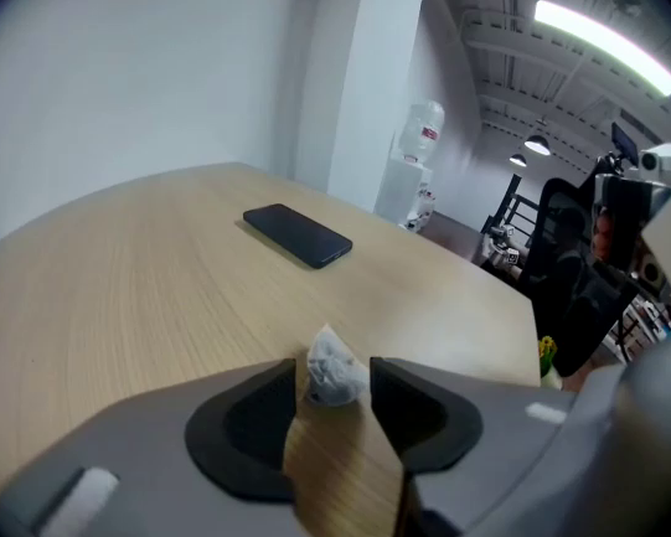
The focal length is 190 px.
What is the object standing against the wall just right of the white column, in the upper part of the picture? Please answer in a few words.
A water dispenser with a bottle
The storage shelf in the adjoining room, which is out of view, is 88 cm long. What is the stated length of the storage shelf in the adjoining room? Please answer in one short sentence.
The storage shelf is stated to be 88 cm long.
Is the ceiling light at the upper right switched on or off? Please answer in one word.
On
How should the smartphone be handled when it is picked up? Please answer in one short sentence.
It should be gripped gently by its edges, without pressing hard on the screen.
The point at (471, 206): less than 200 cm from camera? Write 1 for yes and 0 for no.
0
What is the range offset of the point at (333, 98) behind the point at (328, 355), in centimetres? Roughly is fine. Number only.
52
